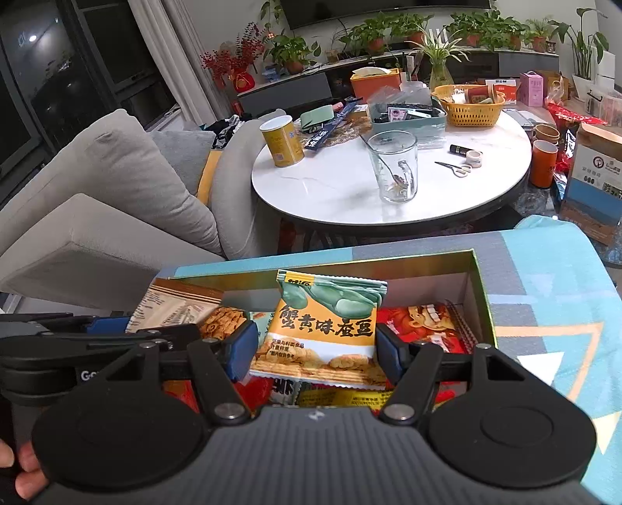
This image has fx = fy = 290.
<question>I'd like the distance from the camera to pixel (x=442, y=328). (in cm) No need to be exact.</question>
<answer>Approx. 18cm.</answer>
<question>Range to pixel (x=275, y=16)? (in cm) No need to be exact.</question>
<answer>Approx. 155cm.</answer>
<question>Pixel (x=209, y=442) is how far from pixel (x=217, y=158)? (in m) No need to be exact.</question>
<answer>Approx. 0.76m.</answer>
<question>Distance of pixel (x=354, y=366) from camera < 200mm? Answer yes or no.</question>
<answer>Yes.</answer>
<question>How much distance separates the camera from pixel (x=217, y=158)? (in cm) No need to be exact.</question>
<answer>Approx. 70cm.</answer>
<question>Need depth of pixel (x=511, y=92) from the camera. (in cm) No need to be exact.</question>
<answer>Approx. 147cm.</answer>
